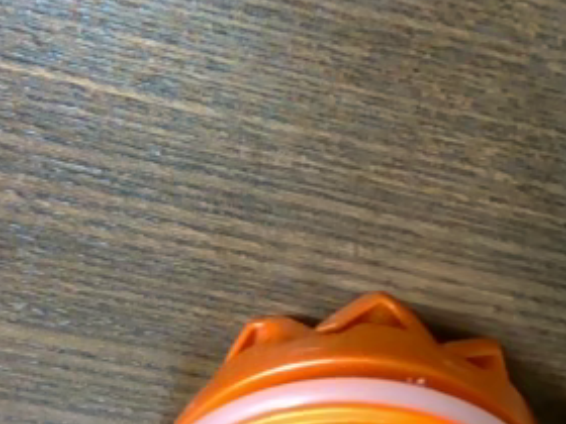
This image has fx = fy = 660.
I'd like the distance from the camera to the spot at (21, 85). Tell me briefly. The estimated depth of the spot at (21, 85) from the camera is 3.3 inches.
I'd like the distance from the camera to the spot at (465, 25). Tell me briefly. The estimated depth of the spot at (465, 25) from the camera is 2.9 inches.
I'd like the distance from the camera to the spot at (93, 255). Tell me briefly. The estimated depth of the spot at (93, 255) from the camera is 3.6 inches.
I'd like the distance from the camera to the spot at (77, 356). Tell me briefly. The estimated depth of the spot at (77, 356) from the camera is 3.8 inches.
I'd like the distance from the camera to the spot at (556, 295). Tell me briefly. The estimated depth of the spot at (556, 295) from the camera is 3.2 inches.
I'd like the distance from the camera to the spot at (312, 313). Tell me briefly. The estimated depth of the spot at (312, 313) from the camera is 3.5 inches.
